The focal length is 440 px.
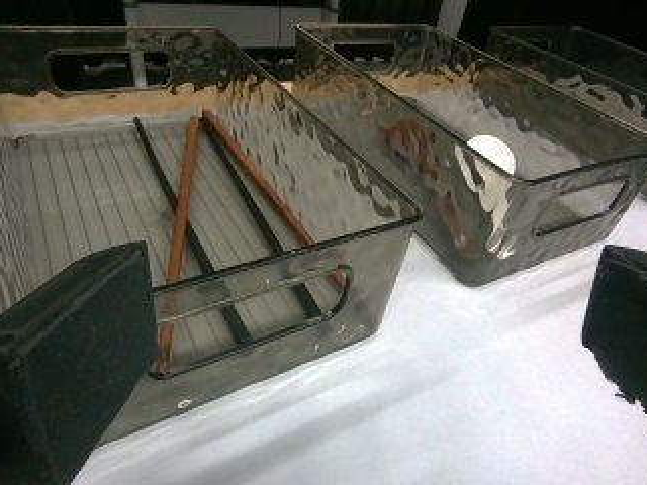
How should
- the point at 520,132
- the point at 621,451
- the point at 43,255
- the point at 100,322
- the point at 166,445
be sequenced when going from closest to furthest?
the point at 100,322 → the point at 166,445 → the point at 621,451 → the point at 43,255 → the point at 520,132

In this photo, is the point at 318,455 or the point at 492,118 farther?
the point at 492,118

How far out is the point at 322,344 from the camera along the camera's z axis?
20.4 centimetres

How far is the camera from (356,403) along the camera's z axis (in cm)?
19.6

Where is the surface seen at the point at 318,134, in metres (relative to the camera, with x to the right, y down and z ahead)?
(-0.003, -0.060, 0.242)

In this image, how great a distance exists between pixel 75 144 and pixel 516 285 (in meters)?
0.322

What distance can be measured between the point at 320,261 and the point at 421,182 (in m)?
0.140

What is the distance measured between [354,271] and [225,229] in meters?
0.121

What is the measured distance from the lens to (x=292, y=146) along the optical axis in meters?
0.271

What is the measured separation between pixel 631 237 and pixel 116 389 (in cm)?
37.9

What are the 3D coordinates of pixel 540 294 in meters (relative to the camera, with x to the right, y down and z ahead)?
(0.134, 0.032, 0.270)

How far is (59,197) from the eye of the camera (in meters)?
0.276

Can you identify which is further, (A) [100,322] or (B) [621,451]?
(B) [621,451]

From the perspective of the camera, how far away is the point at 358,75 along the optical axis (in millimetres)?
307

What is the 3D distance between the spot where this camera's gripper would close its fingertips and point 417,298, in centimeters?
14.8

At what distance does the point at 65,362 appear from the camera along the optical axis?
0.060m

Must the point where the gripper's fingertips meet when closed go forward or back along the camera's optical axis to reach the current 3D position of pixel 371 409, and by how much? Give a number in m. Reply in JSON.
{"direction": "forward", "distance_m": 0.082}

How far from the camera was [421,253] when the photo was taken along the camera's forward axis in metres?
0.284

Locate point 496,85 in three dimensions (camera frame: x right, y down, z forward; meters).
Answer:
(0.153, -0.139, 0.386)

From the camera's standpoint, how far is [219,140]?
35.1cm

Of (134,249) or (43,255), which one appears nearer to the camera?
(134,249)

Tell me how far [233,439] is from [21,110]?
11.14 inches

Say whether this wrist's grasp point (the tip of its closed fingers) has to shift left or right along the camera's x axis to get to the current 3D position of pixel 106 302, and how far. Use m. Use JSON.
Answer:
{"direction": "left", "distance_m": 0.045}

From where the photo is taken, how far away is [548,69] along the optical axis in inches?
16.99

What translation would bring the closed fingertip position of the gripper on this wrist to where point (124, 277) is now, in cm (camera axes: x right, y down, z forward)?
(-4.4, -0.2, -4.0)

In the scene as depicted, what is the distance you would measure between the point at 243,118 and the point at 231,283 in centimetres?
21.1

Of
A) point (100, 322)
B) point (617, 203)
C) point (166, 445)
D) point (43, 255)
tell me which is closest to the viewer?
point (100, 322)
